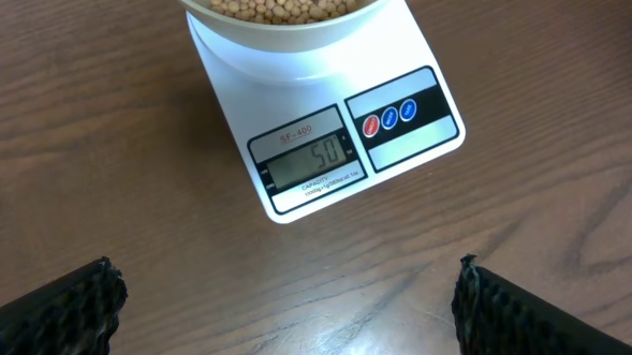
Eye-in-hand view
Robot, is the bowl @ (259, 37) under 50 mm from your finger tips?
nope
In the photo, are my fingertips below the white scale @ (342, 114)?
yep
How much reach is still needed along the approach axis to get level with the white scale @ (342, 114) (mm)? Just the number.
162
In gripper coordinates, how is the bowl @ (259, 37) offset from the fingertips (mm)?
left 16, up 52, forward 111
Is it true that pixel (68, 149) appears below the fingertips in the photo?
nope
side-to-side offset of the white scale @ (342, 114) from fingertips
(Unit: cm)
right 3.6
